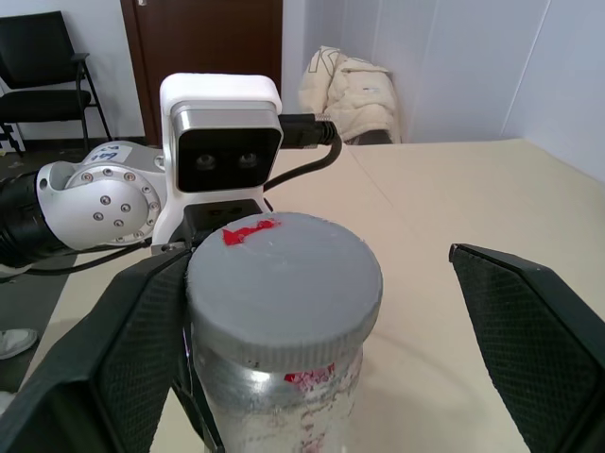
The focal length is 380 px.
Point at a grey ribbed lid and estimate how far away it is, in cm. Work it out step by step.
Position in the image: (285, 301)
Edge pixels: (188, 292), (381, 292)
Size in the image = 381 − 188 = 193 px
True size ≈ 4.4 cm
Distance from the camera = focal length × true size / size in the image = 380 × 4.4 / 193 = 8.7 cm
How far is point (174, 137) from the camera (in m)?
0.138
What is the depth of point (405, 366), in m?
0.314
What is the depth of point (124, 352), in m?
0.061
